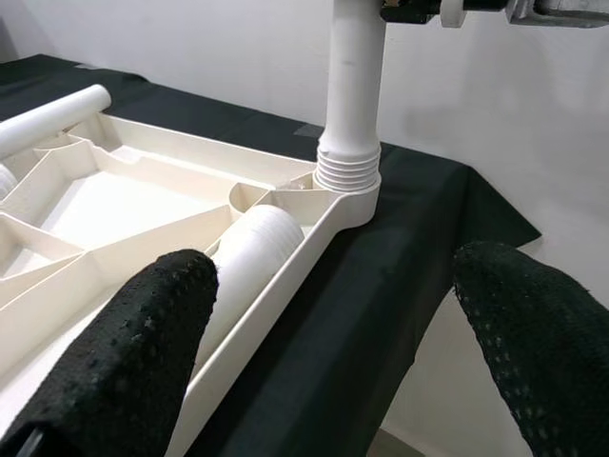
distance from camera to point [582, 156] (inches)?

13.1 in

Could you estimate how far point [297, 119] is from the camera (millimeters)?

486 mm

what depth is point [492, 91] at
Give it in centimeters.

34.4 cm

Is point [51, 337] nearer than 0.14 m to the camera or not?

no

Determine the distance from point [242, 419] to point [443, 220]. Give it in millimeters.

250 mm

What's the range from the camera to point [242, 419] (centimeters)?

20.5 cm

